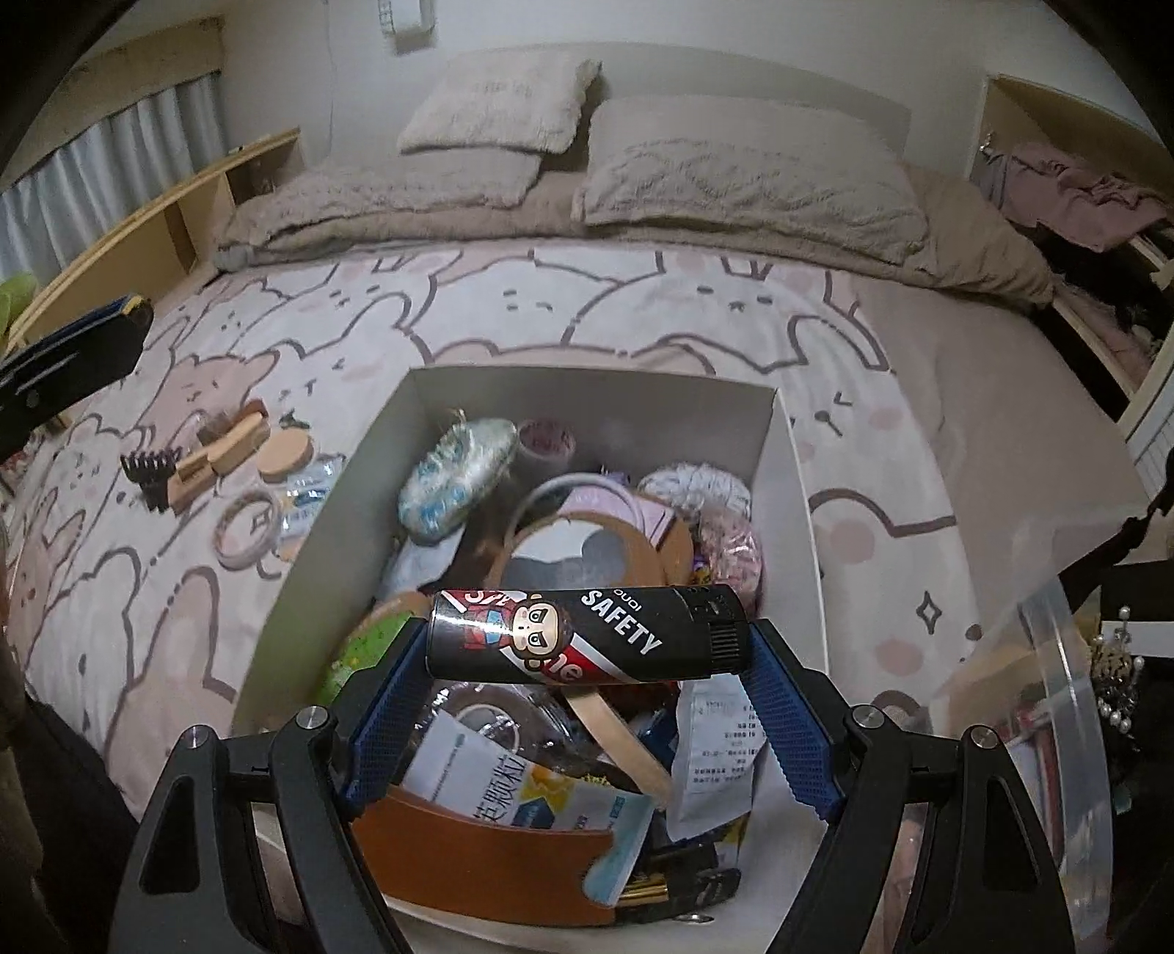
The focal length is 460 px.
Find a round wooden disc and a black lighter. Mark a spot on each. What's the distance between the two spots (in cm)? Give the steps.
Round wooden disc: at (287, 452), depth ~ 38.5 cm
Black lighter: at (577, 637), depth ~ 10.4 cm
Gap in the image plane ~ 31.8 cm
Depth gap = 38.5 - 10.4 = 28.1 cm
Distance = sqrt(gap in the image plane**2 + depth gap**2) = sqrt(31.8**2 + 28.1**2) = 42.4 cm
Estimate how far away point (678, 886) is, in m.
0.136
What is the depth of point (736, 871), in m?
0.173
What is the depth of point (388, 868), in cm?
11.7
